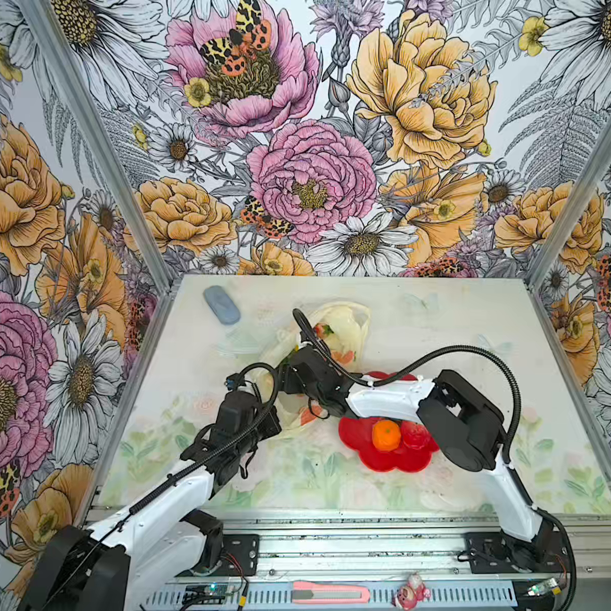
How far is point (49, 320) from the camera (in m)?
0.767
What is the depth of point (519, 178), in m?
1.013
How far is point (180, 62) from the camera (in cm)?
81.2
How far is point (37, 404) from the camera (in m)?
0.741
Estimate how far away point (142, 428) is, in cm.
92.5
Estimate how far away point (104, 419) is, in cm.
95.8
